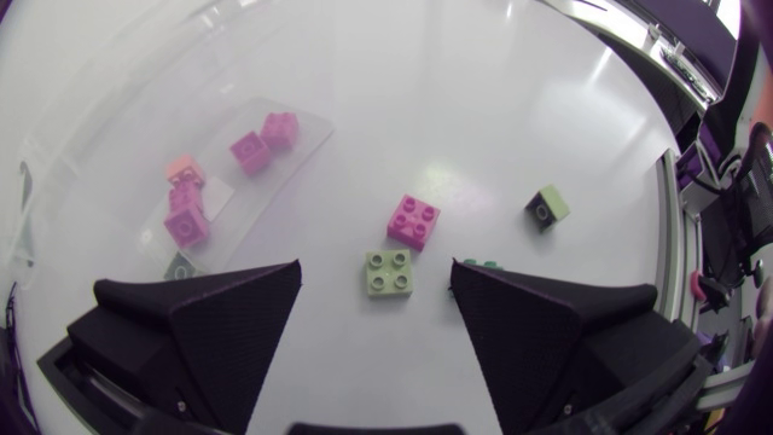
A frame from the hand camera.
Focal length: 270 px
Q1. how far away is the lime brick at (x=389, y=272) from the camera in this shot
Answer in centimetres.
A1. I'd say 18.7 centimetres.

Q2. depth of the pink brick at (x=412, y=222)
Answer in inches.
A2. Its depth is about 8.1 inches.

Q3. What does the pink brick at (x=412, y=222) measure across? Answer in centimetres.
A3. Approximately 3.1 centimetres.

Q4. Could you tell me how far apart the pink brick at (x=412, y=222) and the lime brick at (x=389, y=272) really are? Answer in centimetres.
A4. Roughly 4.2 centimetres.

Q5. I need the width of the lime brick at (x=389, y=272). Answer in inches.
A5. roughly 1.2 inches

